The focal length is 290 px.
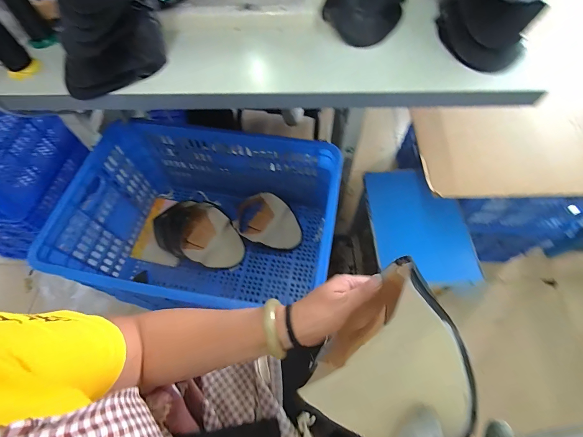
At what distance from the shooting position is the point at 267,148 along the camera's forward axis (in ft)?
2.410

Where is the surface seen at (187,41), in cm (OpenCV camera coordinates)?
(-23.0, -39.0, 64.3)

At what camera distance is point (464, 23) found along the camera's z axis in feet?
1.843

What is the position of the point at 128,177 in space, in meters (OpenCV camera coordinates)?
(-0.461, -0.115, 0.826)

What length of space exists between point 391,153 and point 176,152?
944mm

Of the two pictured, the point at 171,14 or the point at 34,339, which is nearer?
the point at 34,339

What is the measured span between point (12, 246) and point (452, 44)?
4.788 feet

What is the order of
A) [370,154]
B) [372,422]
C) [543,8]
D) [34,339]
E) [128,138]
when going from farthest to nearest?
[370,154]
[128,138]
[543,8]
[372,422]
[34,339]

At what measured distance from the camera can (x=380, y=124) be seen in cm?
127.7

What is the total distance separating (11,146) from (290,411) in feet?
3.395

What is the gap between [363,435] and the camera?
26.4 cm

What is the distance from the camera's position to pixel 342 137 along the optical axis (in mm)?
802

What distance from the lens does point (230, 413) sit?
37.8 centimetres

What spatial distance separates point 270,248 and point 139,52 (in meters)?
0.569

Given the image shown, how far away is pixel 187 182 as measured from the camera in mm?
947

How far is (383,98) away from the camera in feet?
1.751

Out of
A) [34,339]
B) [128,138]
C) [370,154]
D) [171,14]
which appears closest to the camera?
[34,339]

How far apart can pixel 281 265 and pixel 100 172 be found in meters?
0.528

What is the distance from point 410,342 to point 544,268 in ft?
4.031

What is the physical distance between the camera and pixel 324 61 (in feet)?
1.983

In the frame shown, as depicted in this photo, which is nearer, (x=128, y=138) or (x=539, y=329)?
(x=128, y=138)

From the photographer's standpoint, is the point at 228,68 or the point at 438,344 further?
the point at 228,68

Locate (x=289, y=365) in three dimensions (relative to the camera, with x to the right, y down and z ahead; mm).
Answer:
(-3, 207, 411)
